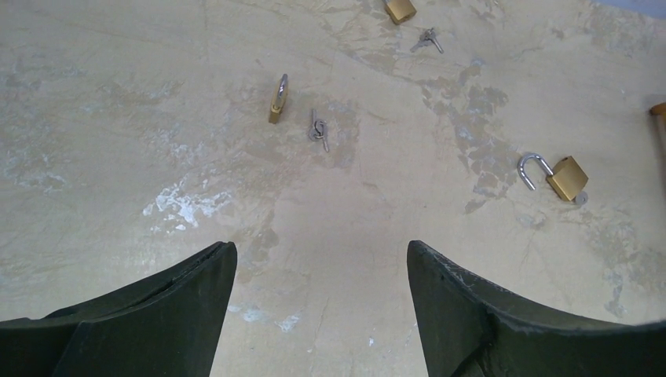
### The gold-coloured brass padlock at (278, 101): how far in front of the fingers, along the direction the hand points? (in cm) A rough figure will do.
19 centimeters

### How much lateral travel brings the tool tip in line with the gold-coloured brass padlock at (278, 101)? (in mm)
Left: 47 millimeters

